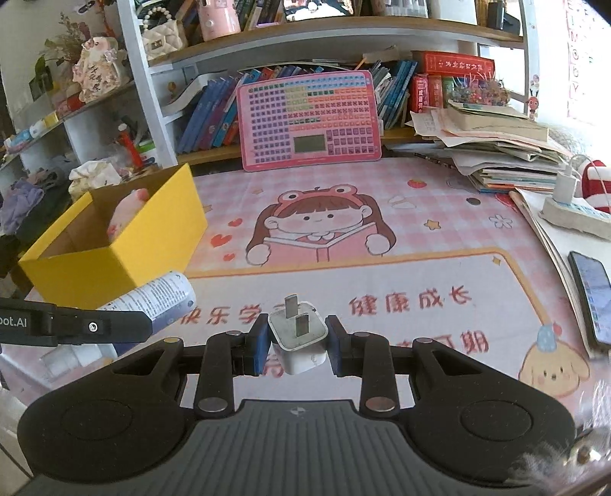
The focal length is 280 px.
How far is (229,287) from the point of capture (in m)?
0.352

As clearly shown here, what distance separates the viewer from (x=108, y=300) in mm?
298

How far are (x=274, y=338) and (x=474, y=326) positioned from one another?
0.234m

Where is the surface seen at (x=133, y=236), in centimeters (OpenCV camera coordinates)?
(-17.9, -2.0, 28.0)

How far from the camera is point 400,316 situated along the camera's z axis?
0.912ft

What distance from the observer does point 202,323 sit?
0.310 m

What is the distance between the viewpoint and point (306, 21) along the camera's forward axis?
45.4 cm

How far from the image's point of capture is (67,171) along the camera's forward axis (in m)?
0.623

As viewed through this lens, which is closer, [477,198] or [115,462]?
[115,462]

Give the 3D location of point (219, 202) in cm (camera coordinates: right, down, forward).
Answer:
(-15.2, -10.4, 54.7)

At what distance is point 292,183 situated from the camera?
56.1cm

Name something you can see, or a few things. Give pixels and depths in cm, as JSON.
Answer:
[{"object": "pink desk mat", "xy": [420, 236], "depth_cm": 37.2}, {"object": "white plug adapter", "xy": [298, 337], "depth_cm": 12.1}]

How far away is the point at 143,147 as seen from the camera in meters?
0.721

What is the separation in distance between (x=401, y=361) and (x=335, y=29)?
0.733 m

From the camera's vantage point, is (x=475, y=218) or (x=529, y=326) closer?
(x=529, y=326)

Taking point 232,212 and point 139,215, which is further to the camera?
point 232,212

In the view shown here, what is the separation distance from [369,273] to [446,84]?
63.6cm

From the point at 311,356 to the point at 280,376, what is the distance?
0.144m
